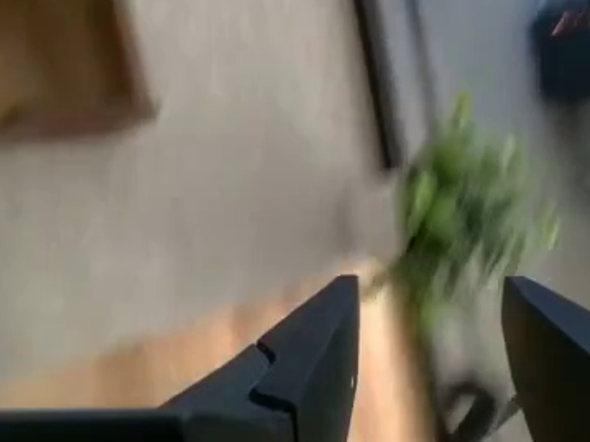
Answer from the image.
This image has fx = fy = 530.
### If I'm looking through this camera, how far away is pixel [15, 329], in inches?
12.2 inches

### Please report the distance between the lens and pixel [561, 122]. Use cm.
287.5 centimetres

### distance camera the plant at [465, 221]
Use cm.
36.9 centimetres

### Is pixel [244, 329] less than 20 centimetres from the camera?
No

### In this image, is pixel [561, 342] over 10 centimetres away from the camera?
No

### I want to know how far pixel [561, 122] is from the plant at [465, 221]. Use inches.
115.5 inches

